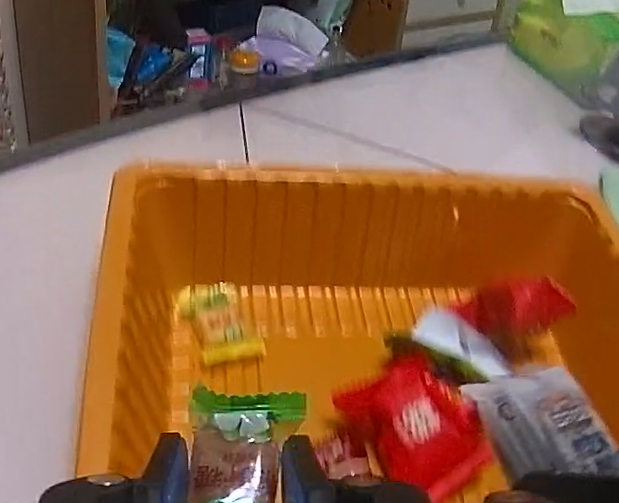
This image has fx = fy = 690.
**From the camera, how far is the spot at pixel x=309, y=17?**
49.8 in

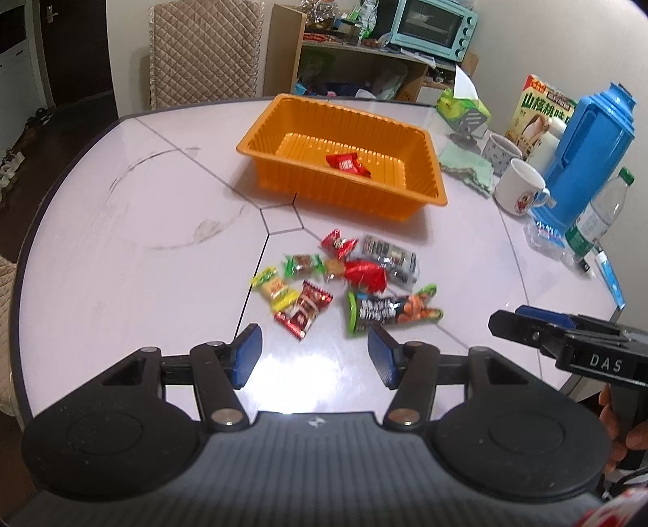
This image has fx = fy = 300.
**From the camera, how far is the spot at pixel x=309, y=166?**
13.7 in

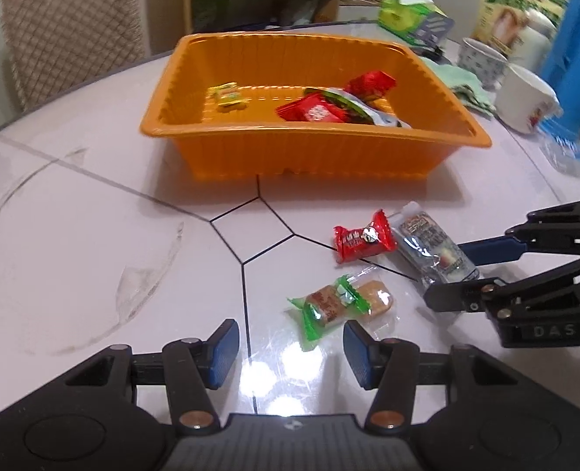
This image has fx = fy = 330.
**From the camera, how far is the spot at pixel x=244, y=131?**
7.9 in

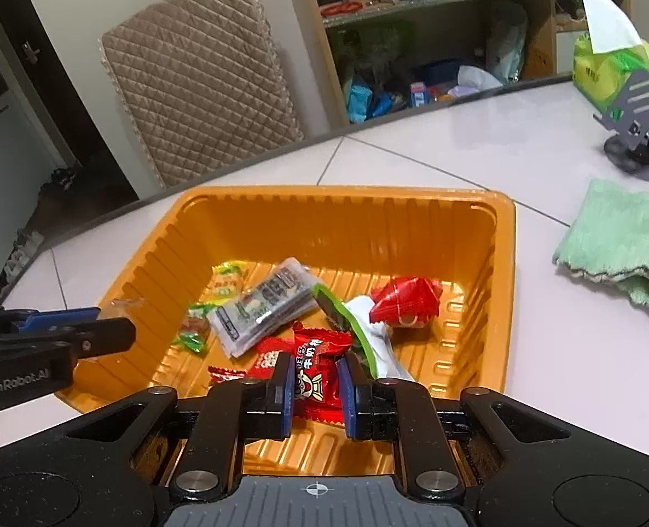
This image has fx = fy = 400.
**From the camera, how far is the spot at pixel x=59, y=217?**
87.3 in

